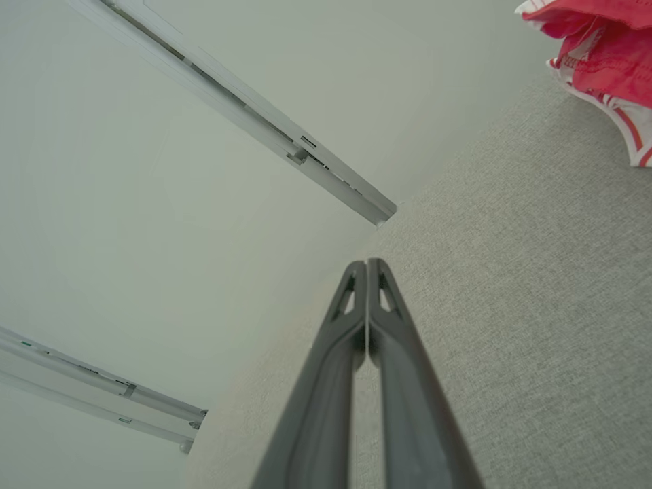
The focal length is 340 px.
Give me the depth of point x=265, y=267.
89.9 cm.
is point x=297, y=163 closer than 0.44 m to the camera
No.
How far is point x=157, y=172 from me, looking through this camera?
77.9 cm.
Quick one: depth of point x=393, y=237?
40.0 cm.
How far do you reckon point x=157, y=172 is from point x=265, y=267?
33.4 cm.
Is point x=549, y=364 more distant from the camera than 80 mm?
Yes.
